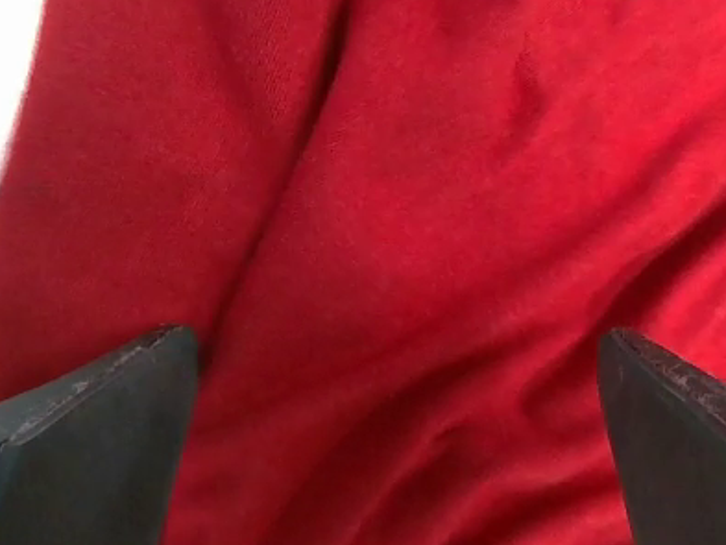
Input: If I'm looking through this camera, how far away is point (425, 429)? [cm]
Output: Approximately 17.2 centimeters.
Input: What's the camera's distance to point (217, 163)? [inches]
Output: 5.5 inches from the camera.
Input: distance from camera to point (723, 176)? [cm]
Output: Looks like 18.6 centimeters.
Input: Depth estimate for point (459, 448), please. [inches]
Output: The camera is 7.1 inches from point (459, 448).
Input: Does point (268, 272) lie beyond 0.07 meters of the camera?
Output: Yes.
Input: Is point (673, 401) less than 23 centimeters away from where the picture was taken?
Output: Yes.
